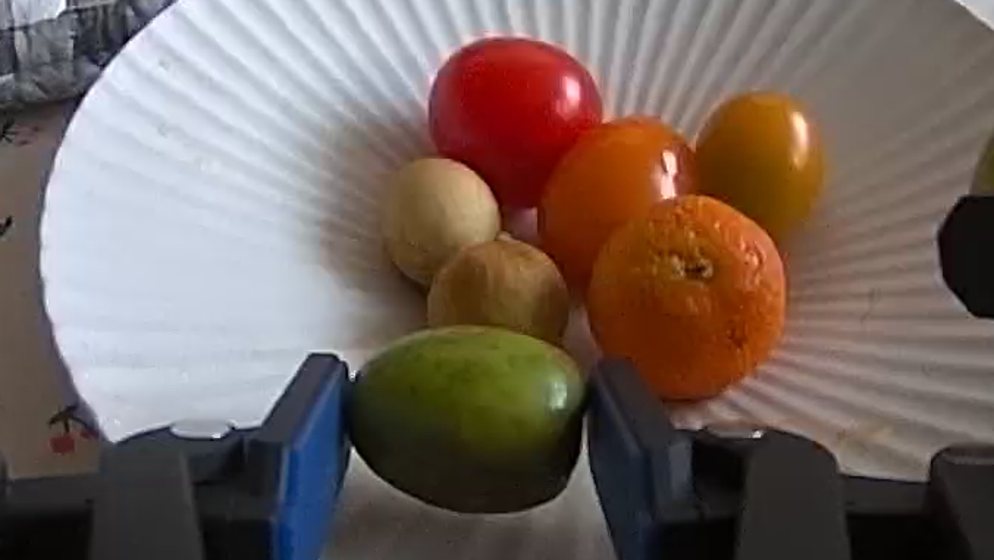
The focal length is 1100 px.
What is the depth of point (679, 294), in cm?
19.1
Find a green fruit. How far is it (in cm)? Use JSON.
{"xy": [467, 416], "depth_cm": 13.6}
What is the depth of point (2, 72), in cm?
27.9
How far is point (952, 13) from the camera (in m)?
0.253
